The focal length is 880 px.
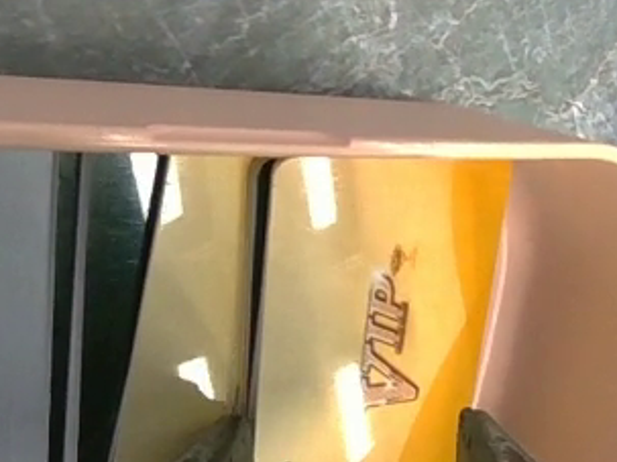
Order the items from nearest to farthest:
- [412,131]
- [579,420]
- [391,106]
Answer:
[412,131] < [391,106] < [579,420]

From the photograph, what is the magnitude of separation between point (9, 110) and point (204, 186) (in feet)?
0.138

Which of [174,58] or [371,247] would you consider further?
[371,247]

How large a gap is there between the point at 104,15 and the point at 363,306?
6.7cm

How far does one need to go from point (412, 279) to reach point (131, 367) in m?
0.056

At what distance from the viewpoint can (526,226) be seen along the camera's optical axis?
175 mm

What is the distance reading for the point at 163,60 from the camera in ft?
0.451

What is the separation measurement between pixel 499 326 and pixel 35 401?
95mm

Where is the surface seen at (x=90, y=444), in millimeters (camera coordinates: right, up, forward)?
(-35, -35, 142)

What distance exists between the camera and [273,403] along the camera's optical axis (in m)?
0.157

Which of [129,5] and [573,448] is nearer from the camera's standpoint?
[129,5]

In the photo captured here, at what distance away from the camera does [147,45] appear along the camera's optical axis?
0.135 meters

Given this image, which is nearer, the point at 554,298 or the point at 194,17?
the point at 194,17

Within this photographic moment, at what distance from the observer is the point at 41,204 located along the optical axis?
0.129 m

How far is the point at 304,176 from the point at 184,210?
2.1 centimetres

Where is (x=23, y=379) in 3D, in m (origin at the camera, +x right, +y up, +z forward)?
(-0.043, -0.023, 0.134)

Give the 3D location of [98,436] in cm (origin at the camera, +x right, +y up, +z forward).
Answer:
(-3.4, -3.3, 14.2)

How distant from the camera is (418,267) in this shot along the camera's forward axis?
0.167 m

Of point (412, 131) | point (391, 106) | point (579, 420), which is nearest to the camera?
point (412, 131)

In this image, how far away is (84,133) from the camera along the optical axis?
0.328 feet

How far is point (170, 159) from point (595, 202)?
7.5cm

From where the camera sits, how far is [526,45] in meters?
0.177

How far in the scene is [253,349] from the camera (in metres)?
0.152
